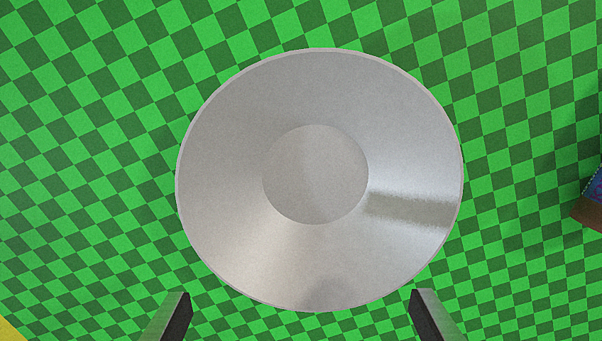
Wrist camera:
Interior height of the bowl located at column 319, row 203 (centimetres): 3.5
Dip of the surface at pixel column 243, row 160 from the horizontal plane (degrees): 43
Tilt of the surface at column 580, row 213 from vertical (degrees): 16
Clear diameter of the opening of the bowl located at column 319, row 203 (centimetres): 13.8
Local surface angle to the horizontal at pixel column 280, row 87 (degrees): 44
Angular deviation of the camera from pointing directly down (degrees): 20
